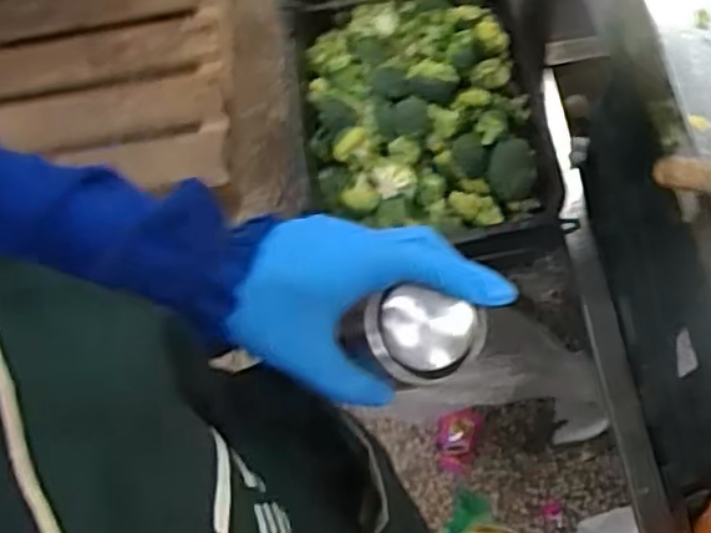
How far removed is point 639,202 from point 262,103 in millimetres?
927

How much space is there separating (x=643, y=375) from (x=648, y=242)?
10.05 inches

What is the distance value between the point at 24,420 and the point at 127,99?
1518 millimetres

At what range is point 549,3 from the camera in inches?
60.86

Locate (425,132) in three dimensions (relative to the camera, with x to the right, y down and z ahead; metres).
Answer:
(0.128, -0.241, 1.406)

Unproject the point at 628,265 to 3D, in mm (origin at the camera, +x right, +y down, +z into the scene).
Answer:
(456, 0, 1271)

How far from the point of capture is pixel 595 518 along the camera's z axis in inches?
53.25

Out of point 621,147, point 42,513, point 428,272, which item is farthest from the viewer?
point 621,147

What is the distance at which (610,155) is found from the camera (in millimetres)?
1171

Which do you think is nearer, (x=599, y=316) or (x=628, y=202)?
(x=628, y=202)

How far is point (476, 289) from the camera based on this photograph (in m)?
0.410

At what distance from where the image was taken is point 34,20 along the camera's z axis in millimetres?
1874

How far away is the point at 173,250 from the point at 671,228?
2.669 feet

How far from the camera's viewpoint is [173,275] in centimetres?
41.9

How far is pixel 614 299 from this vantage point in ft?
4.351

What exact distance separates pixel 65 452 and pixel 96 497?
17 millimetres

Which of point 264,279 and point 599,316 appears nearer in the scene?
point 264,279

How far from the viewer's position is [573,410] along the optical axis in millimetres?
1394

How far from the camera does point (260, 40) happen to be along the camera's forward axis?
1793mm

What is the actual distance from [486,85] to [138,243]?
1.118 meters

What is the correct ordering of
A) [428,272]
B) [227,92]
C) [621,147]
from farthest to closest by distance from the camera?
[227,92] → [621,147] → [428,272]

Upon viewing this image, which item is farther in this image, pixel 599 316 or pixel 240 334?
pixel 599 316

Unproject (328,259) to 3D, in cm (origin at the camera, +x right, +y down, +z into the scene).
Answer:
(-1.2, -0.4, 41.3)
